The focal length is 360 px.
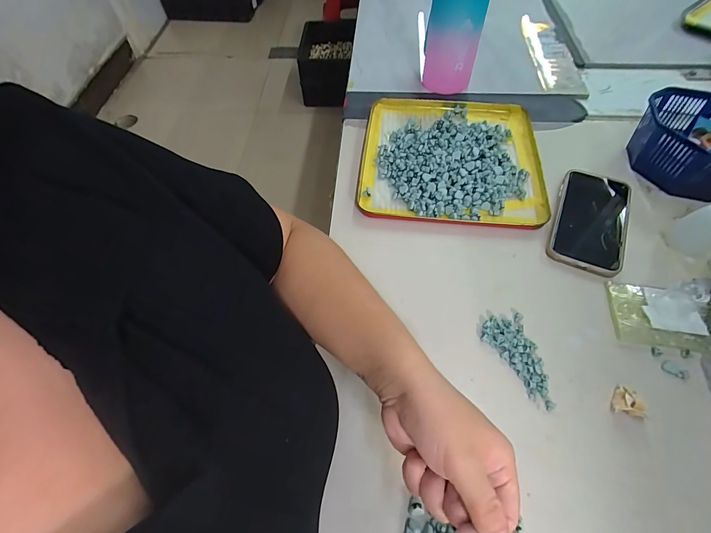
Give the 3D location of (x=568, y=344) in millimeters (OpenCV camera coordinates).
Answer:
(213, 78, 357)

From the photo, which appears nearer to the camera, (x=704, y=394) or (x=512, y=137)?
(x=704, y=394)

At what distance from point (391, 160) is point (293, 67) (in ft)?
7.294

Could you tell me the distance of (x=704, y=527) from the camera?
28.2 centimetres

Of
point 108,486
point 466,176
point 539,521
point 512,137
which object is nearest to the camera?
point 108,486

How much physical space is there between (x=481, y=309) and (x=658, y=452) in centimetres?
18.6

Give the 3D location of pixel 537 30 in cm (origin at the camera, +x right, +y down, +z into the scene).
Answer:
(35.8, -46.5, 70.3)

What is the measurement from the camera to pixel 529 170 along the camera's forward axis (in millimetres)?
489

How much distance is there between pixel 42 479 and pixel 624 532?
38.4cm

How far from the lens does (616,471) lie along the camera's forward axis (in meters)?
0.304

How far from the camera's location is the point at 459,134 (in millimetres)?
511

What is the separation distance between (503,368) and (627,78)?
0.613 meters

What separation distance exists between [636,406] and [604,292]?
12.2 cm

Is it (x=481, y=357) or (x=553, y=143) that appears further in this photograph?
(x=553, y=143)

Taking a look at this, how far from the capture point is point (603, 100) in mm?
626

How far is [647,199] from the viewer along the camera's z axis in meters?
0.477

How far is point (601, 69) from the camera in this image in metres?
0.650

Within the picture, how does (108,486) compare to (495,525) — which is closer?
(108,486)

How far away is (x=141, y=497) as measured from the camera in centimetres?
15.7

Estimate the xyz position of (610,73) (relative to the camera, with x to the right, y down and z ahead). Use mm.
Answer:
(456, -345, 638)

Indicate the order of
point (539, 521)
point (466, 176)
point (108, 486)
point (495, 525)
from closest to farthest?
point (108, 486)
point (495, 525)
point (539, 521)
point (466, 176)

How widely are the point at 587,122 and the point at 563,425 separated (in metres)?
0.488

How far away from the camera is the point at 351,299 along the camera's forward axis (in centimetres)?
30.1
